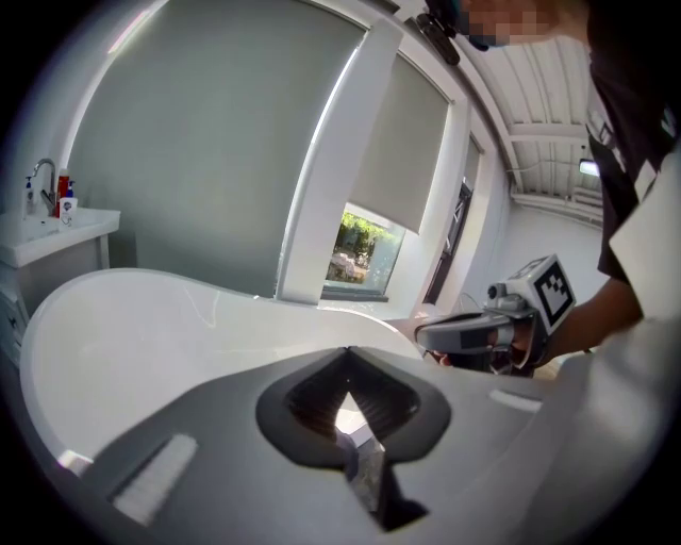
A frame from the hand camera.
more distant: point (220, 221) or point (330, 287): point (330, 287)
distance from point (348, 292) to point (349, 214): 24 inches
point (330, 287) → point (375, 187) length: 31 inches
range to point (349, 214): 45 inches
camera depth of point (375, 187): 36 inches
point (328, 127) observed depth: 23 inches
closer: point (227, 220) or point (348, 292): point (227, 220)
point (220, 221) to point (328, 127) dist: 26 inches
